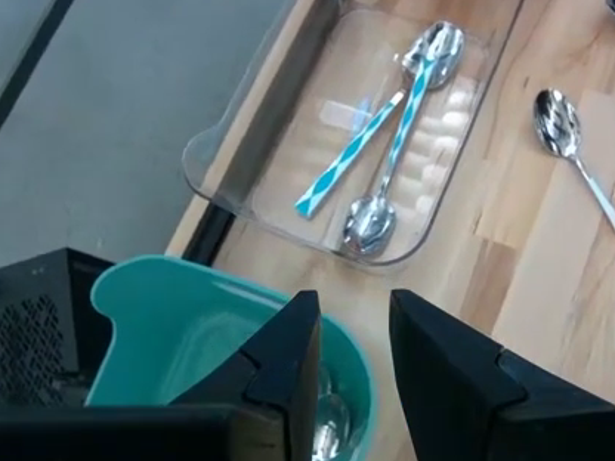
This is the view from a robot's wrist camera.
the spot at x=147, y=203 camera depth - 1379mm.
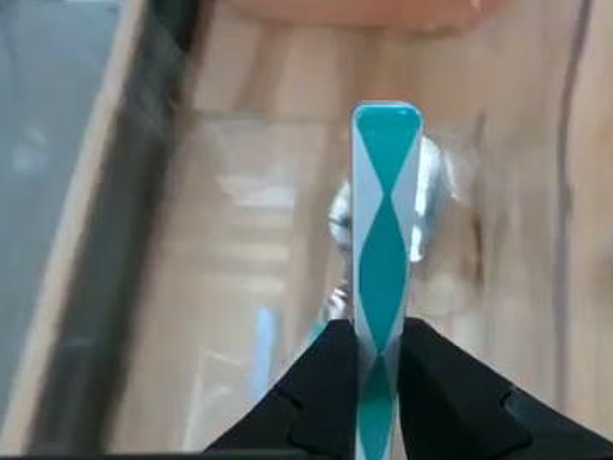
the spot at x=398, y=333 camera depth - 102mm.
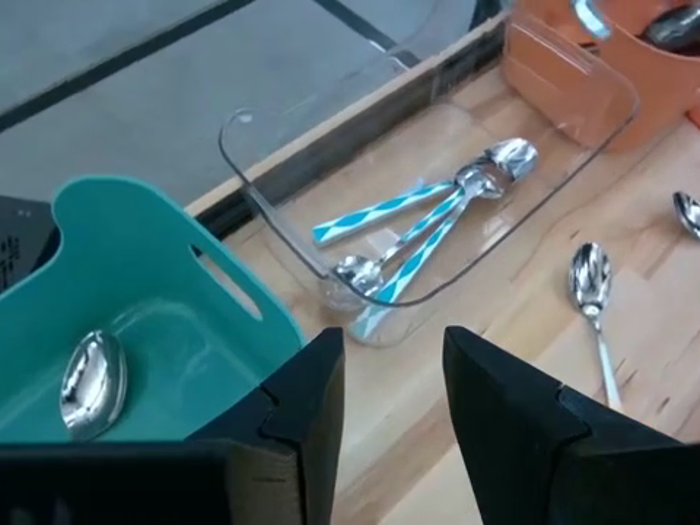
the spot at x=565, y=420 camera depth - 64mm.
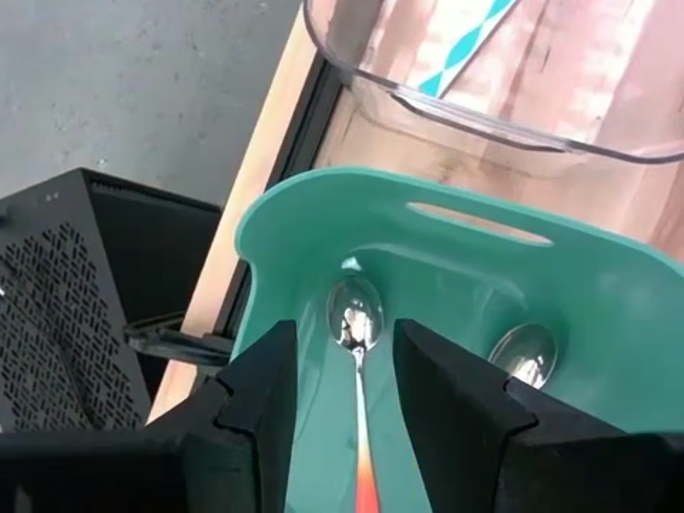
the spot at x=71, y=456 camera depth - 33mm.
